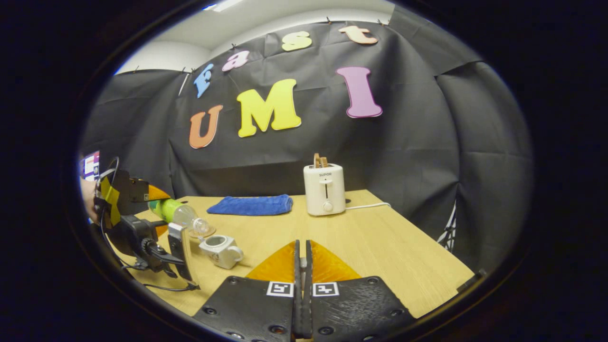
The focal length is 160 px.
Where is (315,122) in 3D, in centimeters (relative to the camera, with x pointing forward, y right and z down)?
(64.5, 4.1, -26.9)

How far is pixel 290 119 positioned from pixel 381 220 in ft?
1.998

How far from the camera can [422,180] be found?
0.523m

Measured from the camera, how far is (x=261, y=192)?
29.82 inches

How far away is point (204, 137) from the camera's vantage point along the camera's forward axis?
802 millimetres

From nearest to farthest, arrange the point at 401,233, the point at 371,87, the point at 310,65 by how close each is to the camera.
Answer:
the point at 401,233
the point at 371,87
the point at 310,65

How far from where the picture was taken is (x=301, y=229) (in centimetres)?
38.7

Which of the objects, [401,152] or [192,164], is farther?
[192,164]

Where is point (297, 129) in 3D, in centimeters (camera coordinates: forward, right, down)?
(67.7, -4.0, -23.8)

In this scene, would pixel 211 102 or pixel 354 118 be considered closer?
pixel 354 118

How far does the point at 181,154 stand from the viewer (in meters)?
0.841

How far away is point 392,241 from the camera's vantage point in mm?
257

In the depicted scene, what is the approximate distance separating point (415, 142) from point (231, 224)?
803mm

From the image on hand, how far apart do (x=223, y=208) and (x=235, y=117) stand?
0.579 metres

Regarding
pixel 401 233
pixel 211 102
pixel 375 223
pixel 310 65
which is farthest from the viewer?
pixel 211 102

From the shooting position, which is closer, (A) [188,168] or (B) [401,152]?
(B) [401,152]

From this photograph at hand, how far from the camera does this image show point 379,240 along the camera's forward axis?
276mm

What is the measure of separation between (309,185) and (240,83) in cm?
85.0

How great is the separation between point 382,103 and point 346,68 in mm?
261

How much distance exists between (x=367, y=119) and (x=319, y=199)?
0.439 meters

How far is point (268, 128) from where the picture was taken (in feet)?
2.334

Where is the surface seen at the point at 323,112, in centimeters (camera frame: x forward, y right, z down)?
(62.6, 7.9, -31.9)

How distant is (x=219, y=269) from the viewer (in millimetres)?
196
